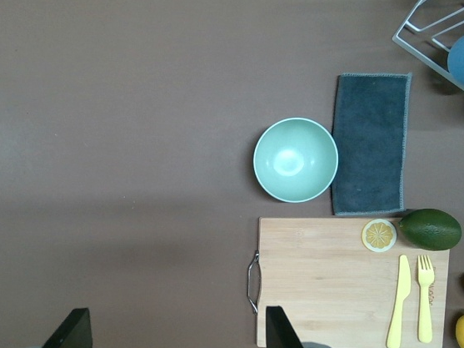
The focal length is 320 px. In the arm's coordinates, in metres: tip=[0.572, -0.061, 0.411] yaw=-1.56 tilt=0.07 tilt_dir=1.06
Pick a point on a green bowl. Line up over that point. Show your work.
Green bowl: pixel (295, 153)
Going straight down, the gripper lands at: (205, 210)
Gap right in the picture ≈ 0.155 m
Gap up in the picture ≈ 0.097 m
Picture right, in the arm's axes = (cos(yaw), sin(yaw)) = (cos(-1.56), sin(-1.56)) = (0.011, -1.000)
Picture up, in the arm's axes = (-sin(yaw), cos(yaw)) = (1.000, 0.011)
Move = gap right * picture right + gap up * picture up = 0.155 * (0.011, -1.000) + 0.097 * (1.000, 0.011) = (0.099, -0.154) m
Target = tip + move = (0.572, -0.061) + (0.099, -0.154) = (0.671, -0.215) m
Length of the move = sqrt(0.099^2 + (-0.154)^2) = 0.183 m
Lined up before the move (within 0.02 m)? 0.183 >= 0.02, so no
